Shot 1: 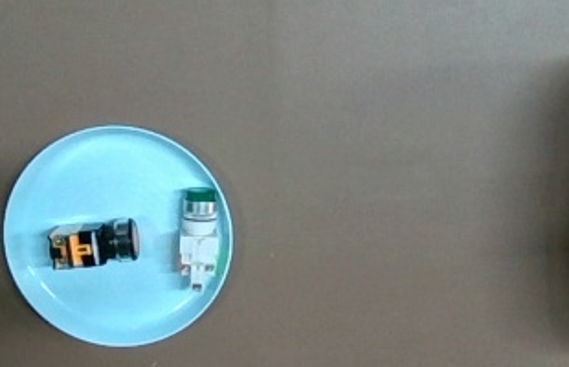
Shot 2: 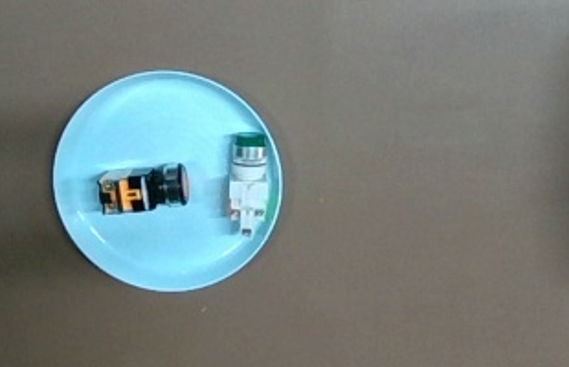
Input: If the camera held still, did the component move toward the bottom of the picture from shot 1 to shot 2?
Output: no
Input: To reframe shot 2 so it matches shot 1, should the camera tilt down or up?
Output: up
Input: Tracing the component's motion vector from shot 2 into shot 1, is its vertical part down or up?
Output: down
